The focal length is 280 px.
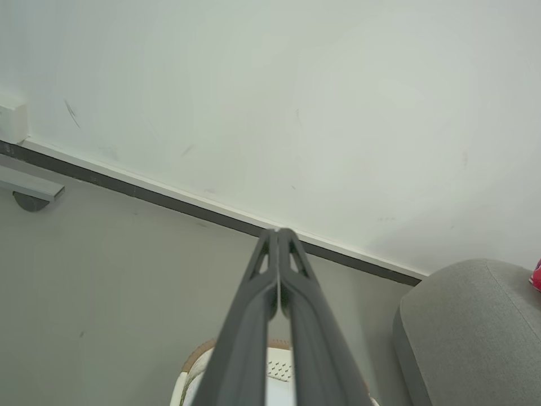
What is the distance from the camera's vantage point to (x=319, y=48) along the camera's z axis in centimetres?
53.0

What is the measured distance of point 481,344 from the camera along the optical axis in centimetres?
44.8

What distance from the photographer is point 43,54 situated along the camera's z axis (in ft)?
1.78

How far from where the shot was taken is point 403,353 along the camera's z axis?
0.60m

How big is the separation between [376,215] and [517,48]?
45.2cm

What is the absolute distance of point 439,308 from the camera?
545mm

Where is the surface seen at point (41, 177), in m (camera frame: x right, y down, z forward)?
(-0.547, -0.062, 0.646)

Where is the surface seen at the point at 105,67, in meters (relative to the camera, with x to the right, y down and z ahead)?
(-0.332, -0.273, 0.555)

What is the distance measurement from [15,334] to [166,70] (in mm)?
537

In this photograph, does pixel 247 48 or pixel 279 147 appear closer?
pixel 247 48

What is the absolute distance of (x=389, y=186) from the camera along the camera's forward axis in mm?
703

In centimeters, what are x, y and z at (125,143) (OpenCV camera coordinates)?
(-34.2, -14.0, 65.1)

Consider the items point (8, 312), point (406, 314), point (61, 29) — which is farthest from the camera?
point (406, 314)

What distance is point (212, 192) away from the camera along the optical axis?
2.381 ft

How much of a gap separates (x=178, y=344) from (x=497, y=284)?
610 mm

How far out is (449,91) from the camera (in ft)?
1.85

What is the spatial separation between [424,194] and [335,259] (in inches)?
12.43

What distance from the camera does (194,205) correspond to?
29.29 inches

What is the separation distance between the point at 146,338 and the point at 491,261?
0.69 meters

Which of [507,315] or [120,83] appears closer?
[507,315]

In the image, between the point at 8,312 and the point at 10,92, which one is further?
the point at 10,92

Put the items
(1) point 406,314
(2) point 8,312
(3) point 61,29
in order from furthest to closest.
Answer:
(1) point 406,314 → (3) point 61,29 → (2) point 8,312

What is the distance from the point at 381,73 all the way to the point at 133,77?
50.1cm
